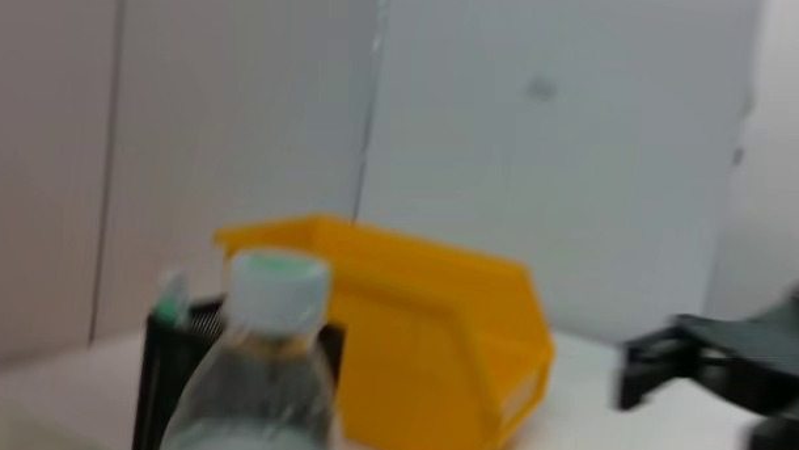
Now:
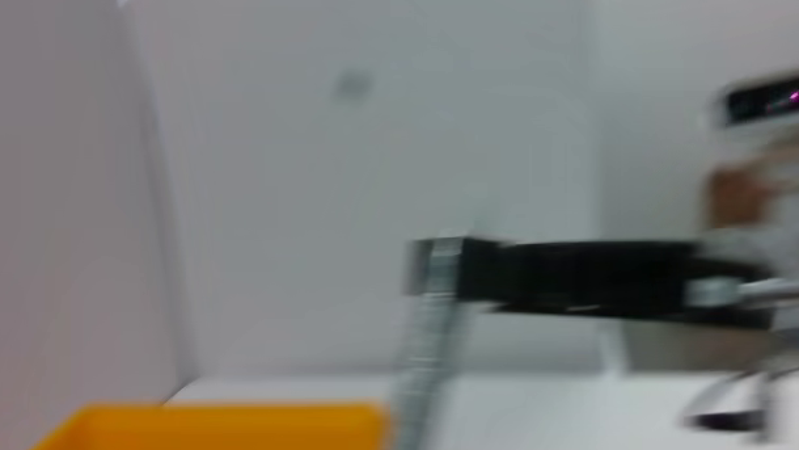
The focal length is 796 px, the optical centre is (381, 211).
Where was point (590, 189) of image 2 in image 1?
[701, 228]
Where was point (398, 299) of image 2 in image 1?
hidden
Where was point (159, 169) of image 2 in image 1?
[366, 110]
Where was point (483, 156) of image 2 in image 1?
[623, 176]
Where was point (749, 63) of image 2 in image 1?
out of view
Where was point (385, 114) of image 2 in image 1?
[555, 120]
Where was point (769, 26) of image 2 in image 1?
out of view
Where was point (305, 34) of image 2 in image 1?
[515, 41]
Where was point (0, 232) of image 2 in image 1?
[267, 98]
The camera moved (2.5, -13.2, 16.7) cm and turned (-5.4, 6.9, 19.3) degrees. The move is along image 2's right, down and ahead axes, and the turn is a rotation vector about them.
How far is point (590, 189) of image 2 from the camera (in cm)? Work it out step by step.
Match in image 1: (701, 228)
Lens distortion: small
Corrected for the turn = (701, 228) rotated by (5.4, -6.9, -19.3) degrees = (574, 67)
Parallax in y = 67 − 189 = -122 px
Pixels from centre = 67 − 211 = -144 px
Depth = (focal length × move down − pixels from centre × move ahead) ÷ parallax = (796 × (-13.2) − (-144) × 16.7) ÷ (-122) = (-10507.2 − (-2404.8)) ÷ (-122) = -8102.4 ÷ (-122) = 66.4 cm
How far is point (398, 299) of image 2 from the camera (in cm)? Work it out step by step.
Match in image 1: hidden, so can't triangulate
Depth ≈ 74.0 cm
